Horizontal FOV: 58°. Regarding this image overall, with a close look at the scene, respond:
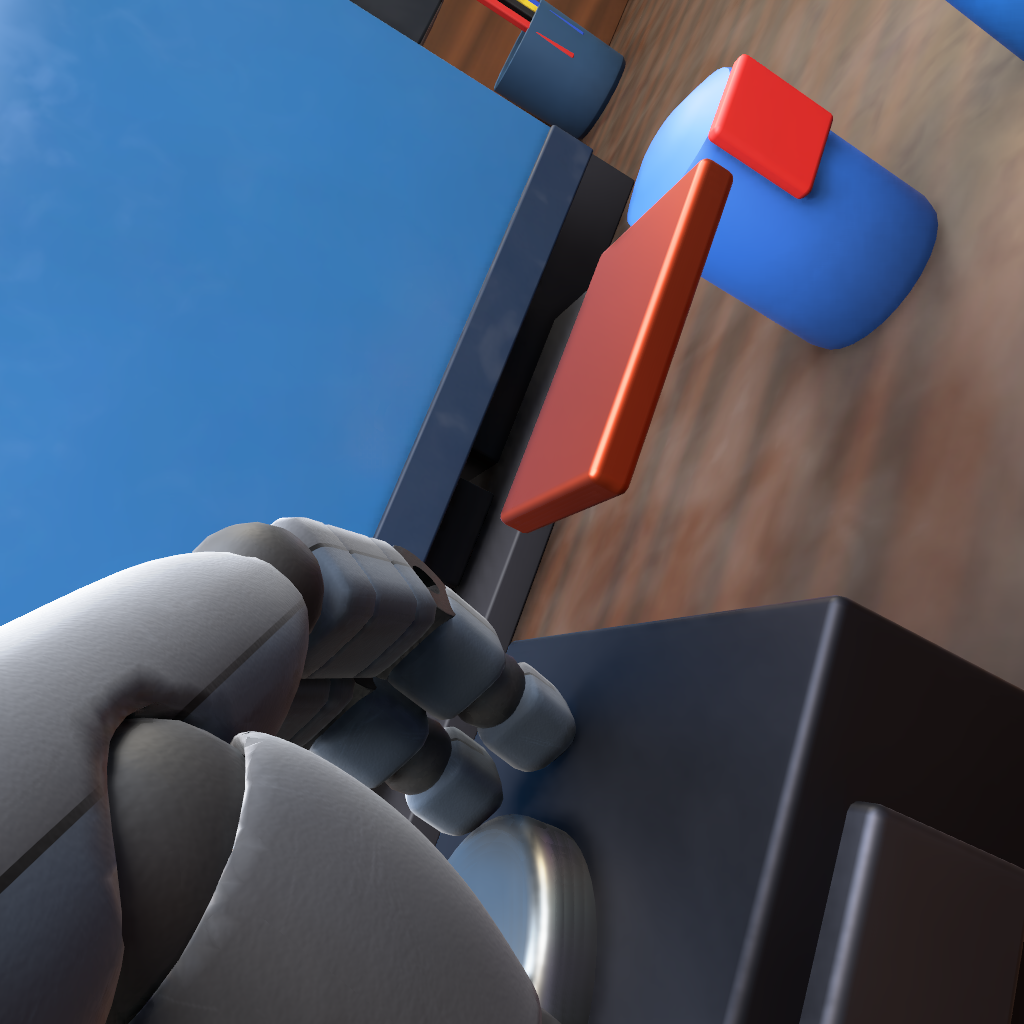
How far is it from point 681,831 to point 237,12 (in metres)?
0.515

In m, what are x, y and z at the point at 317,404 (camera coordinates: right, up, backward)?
(-0.101, 0.056, -0.474)

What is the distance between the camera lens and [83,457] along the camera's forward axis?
1.402ft

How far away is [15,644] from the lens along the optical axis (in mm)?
72

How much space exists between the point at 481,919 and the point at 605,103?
926 mm

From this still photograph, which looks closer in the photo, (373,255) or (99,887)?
(99,887)

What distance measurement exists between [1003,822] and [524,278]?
445 mm

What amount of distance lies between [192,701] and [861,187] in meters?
0.255

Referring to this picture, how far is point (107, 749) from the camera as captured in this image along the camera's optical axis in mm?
66

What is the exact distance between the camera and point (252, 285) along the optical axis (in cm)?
47.3

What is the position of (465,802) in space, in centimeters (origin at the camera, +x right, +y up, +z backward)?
(-0.9, -5.4, -17.1)

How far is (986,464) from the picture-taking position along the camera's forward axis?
0.710 feet

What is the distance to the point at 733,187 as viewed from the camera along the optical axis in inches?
10.24

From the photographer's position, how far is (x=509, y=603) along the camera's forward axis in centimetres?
45.9

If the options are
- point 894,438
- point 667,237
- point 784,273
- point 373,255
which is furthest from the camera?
point 373,255

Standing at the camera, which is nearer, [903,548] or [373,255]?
[903,548]

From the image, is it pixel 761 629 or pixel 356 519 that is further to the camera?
pixel 356 519

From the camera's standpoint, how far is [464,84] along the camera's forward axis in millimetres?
543

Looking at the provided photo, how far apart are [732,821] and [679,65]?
688 mm

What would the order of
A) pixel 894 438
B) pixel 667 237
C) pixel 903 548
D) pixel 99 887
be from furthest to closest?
pixel 894 438, pixel 903 548, pixel 667 237, pixel 99 887

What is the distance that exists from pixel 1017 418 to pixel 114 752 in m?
0.211

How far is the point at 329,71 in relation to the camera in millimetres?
511

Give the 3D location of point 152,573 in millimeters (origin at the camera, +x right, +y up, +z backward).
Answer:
(-37, -6, -93)
